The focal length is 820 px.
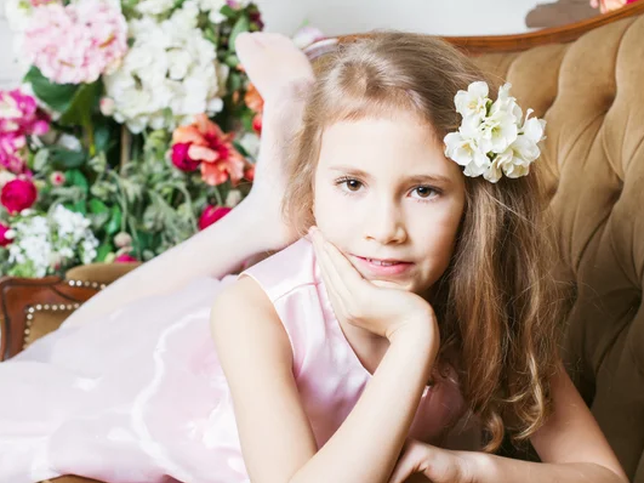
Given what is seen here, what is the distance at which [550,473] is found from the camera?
124 cm

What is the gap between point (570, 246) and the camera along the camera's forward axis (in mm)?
1790

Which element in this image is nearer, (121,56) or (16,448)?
(16,448)

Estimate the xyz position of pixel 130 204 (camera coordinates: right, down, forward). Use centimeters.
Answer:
(-61, -12, 263)

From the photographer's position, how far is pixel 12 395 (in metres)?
1.49

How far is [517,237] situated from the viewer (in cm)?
137

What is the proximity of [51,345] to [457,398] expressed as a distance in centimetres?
86

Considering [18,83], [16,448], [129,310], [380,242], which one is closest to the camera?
[380,242]

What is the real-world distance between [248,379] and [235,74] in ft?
5.60

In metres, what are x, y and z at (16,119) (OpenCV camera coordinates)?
(-0.95, -0.38, 2.56)

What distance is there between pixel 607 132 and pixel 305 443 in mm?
1041

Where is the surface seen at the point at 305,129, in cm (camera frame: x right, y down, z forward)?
(-3, -19, 142)

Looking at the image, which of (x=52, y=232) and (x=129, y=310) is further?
(x=52, y=232)

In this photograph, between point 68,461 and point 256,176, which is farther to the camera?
point 256,176

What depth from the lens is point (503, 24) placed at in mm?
2819

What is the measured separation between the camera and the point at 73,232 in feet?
8.32

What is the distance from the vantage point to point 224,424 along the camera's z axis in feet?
4.69

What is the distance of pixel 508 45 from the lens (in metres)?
2.17

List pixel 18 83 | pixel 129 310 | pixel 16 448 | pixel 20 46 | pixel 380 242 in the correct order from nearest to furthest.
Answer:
pixel 380 242
pixel 16 448
pixel 129 310
pixel 20 46
pixel 18 83

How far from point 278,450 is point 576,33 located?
1417mm

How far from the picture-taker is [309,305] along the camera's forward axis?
136cm

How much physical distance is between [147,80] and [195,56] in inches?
6.6

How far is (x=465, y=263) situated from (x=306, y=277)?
0.88 feet
